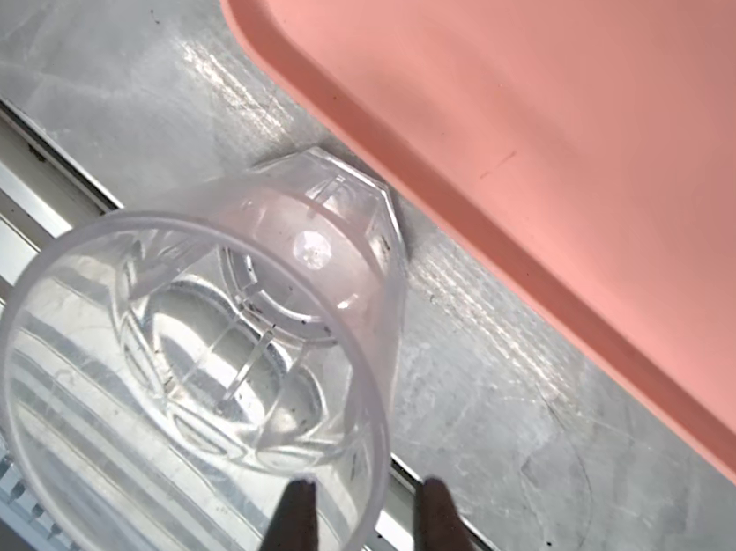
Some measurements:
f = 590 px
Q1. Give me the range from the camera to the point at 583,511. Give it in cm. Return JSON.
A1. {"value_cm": 21.9}

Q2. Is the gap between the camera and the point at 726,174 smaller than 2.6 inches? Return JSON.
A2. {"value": false}

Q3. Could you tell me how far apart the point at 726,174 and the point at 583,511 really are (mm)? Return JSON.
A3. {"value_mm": 118}

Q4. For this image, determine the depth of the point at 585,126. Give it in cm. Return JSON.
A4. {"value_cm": 16.6}

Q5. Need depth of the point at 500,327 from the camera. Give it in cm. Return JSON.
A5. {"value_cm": 19.9}

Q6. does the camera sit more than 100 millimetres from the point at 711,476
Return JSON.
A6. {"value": true}

